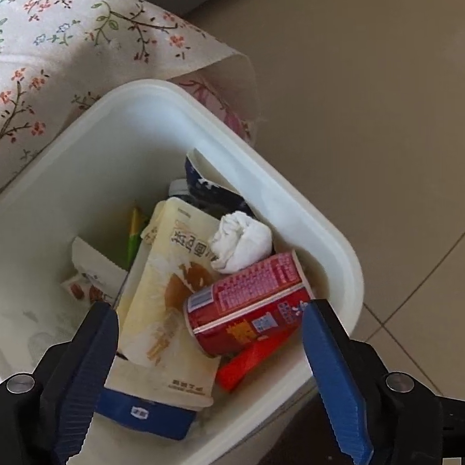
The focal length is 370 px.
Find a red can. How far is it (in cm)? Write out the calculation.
Location: (258, 302)
Edges: (191, 331), (306, 281)
Size in pixels = sqrt((306 - 191)^2 + (331 - 281)^2) = 125 px
Physical size: about 8.3 cm
Depth = focal length * physical size / size in pixels = 370 * 8.3 / 125 = 24.6 cm
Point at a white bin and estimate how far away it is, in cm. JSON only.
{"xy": [120, 157], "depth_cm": 29.1}
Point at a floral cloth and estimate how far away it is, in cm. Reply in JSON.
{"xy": [8, 40], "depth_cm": 22.4}
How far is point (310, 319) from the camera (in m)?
0.101
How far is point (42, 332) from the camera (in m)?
0.271
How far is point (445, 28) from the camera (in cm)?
53.2
